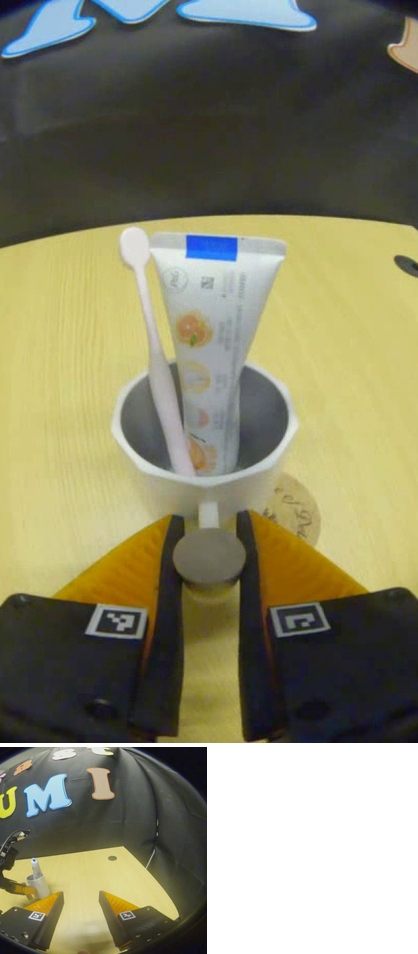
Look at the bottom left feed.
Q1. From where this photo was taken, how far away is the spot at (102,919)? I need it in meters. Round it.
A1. 0.21 meters

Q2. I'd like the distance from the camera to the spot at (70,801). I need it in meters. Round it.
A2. 0.46 meters

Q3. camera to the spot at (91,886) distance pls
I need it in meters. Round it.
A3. 0.35 meters

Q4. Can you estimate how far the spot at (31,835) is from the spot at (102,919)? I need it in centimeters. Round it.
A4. 70 centimeters

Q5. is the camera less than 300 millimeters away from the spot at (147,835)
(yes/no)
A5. no

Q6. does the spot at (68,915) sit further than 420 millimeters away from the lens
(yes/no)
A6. no

